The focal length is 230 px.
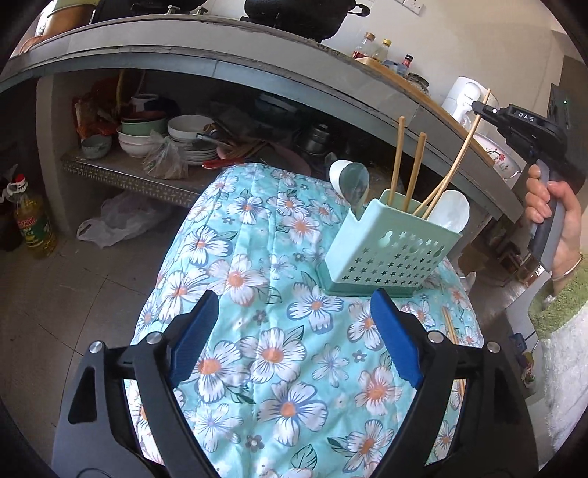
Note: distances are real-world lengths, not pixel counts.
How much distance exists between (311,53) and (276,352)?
41.6cm

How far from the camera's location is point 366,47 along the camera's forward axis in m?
0.612

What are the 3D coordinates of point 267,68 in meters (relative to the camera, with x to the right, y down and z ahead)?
(-0.046, -0.267, 0.292)

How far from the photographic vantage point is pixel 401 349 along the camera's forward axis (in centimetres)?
7.4

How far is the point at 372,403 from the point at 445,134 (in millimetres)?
480

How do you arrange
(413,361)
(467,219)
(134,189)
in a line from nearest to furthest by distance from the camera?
1. (413,361)
2. (467,219)
3. (134,189)

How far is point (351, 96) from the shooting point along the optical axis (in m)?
0.323

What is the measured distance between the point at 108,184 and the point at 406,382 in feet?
2.701

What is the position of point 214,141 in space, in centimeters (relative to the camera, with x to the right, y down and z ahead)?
(-21.3, -24.3, 53.5)

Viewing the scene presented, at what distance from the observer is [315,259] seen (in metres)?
0.321

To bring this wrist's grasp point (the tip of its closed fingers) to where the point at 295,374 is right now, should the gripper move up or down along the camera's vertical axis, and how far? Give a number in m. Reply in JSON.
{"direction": "down", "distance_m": 0.103}

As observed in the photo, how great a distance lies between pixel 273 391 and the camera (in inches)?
6.65

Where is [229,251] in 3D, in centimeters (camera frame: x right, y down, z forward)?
(-8.1, 2.2, 27.0)

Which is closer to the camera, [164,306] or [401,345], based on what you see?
[401,345]

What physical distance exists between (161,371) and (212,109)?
0.828 meters

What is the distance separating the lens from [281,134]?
78.3 cm

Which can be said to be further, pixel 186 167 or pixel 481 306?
pixel 481 306

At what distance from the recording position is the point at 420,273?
0.314 metres

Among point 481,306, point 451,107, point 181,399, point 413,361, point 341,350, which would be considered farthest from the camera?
point 481,306

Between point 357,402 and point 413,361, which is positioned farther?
point 357,402

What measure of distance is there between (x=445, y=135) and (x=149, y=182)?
721 mm

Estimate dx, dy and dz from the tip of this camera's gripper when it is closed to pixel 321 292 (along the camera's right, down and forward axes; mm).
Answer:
(34, 41, 154)

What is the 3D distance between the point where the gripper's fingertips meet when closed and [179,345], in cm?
7.7

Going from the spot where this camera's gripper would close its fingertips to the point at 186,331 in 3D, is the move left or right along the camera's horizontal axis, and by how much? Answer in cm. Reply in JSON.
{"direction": "left", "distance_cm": 4.2}

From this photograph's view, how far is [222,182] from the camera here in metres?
0.389

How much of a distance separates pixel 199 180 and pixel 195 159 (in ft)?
0.225

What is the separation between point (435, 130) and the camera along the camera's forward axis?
13.84 inches
